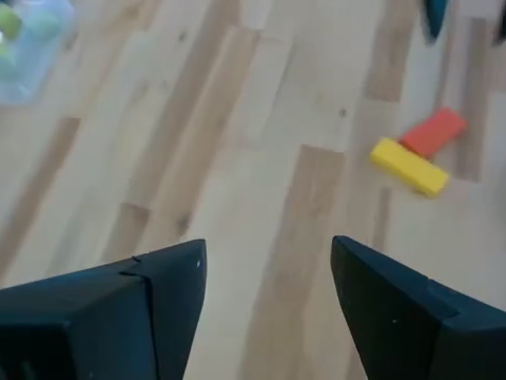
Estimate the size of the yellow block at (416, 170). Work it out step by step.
Real size ≈ 7.2 cm
Opposite edges: (376, 146), (442, 187)
Size in the image = √((442 - 376)² + (187 - 146)²) = 78 px
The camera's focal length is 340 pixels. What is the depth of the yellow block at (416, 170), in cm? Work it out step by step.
Distance = focal length · real size / size in the image = 340 · 7.2 / 78 = 31.4 cm
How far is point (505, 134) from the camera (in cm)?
34.5
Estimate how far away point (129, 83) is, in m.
0.430
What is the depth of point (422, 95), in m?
0.373
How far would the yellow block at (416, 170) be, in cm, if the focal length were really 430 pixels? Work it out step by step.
Distance = focal length · real size / size in the image = 430 · 7.2 / 78 = 39.7 cm
